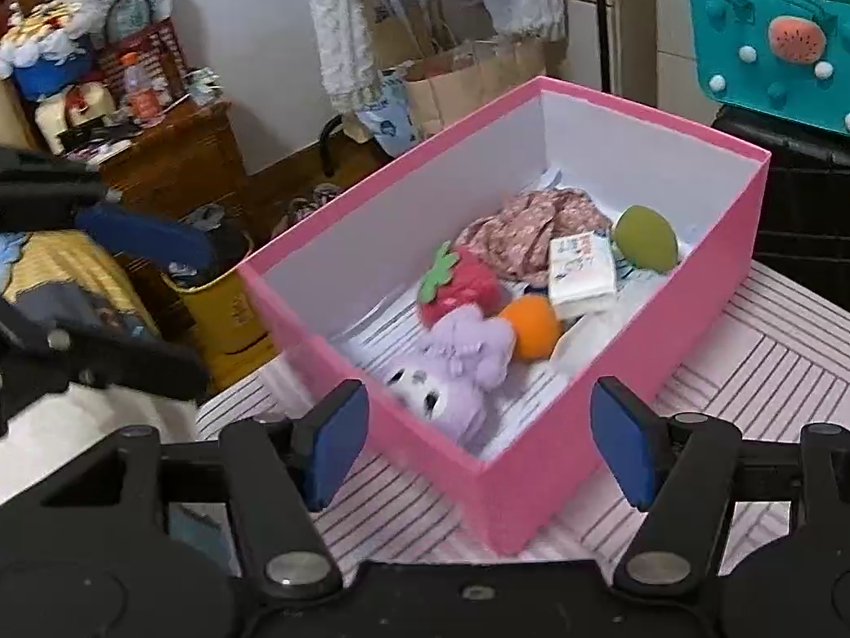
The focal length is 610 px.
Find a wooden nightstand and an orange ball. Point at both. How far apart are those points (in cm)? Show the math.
Wooden nightstand: pixel (172, 154), depth ≈ 120.6 cm
Orange ball: pixel (534, 326), depth ≈ 38.3 cm
Difference across the image ≈ 75.1 cm
Depth difference = 120.6 - 38.3 = 82.3 cm
Total distance = √(difference across the image² + depth difference²) = √(75.1² + 82.3²) = 111.4 cm
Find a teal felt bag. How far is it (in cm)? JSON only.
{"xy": [797, 56], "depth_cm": 73.0}
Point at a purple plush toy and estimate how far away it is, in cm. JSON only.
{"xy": [458, 361], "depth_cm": 36.4}
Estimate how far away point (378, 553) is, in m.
0.313
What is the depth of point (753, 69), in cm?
81.7
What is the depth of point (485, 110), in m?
0.453
